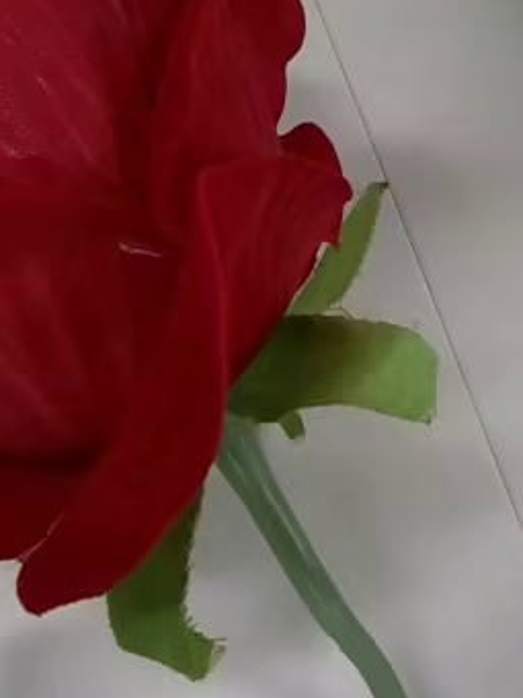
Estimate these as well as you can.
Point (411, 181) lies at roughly 14.7cm from the camera.
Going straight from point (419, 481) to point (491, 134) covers 6.6cm.
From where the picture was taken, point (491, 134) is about 14.8cm away.
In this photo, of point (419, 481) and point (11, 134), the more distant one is point (419, 481).
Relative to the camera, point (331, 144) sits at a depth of 14.0cm.
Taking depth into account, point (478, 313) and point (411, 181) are 2.7cm apart.
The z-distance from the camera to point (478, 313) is 14.7cm.
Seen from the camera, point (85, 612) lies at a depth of 14.0cm.
